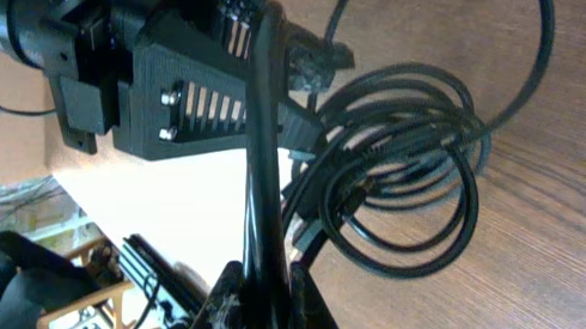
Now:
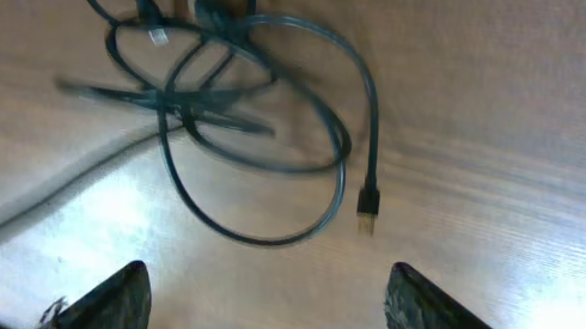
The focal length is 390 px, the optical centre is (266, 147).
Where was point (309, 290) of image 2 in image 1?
[447, 319]
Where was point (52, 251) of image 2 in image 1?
[207, 203]
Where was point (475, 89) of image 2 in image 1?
out of view
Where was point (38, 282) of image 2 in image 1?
[190, 226]
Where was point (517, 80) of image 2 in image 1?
out of view
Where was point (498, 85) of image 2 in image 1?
out of view
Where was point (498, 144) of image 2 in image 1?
out of view
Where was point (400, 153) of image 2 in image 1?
out of view
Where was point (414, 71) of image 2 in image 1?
out of view
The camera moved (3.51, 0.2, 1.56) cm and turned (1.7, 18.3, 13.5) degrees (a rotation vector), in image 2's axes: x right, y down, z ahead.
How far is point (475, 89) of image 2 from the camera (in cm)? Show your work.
In image 1: out of view, so can't triangulate
Estimated depth ≈ 24.2 cm
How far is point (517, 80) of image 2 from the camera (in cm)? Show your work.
In image 1: out of view, so can't triangulate
Estimated depth ≈ 23.3 cm
